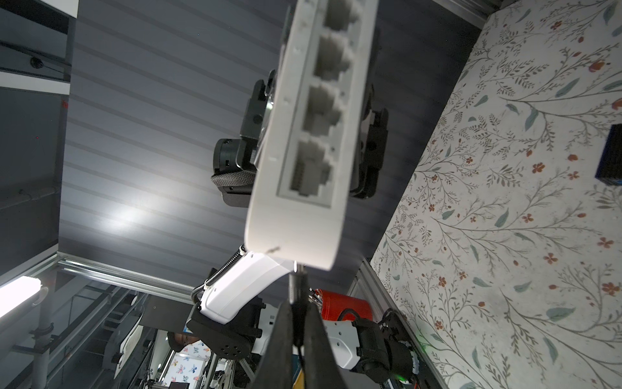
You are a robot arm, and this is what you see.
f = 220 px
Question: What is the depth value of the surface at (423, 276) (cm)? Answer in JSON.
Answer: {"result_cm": 49.8}

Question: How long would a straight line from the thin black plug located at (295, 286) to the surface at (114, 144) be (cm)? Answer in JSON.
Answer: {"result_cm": 71.4}

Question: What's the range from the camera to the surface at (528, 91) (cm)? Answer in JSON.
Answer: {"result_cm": 40.3}

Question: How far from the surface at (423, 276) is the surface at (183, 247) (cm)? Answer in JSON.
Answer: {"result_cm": 66.8}

